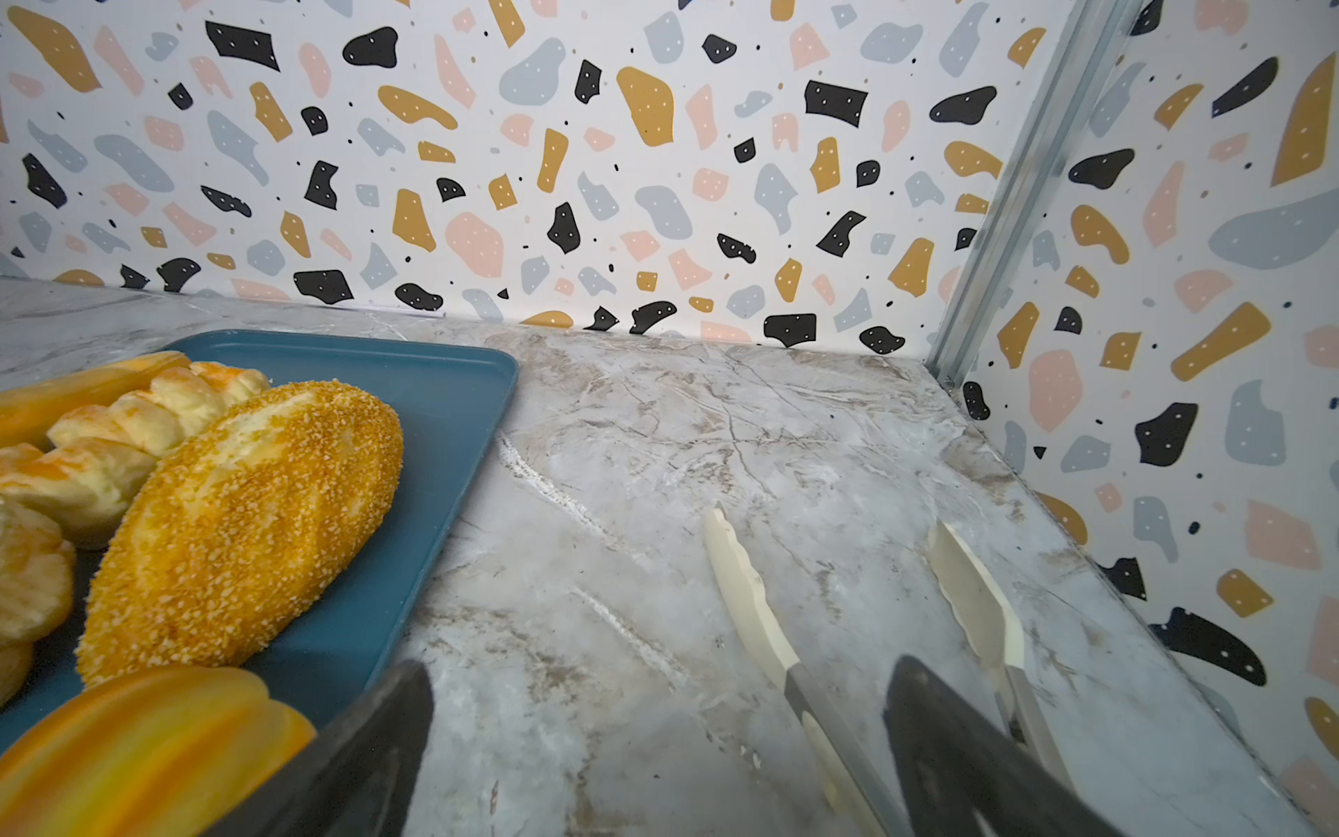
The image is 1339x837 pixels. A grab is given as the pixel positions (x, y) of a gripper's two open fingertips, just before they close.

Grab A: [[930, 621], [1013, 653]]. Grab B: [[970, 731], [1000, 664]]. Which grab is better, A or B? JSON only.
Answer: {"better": "A", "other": "finger_hits_object"}

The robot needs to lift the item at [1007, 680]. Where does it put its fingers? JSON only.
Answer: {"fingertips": [[912, 647], [1043, 672]]}

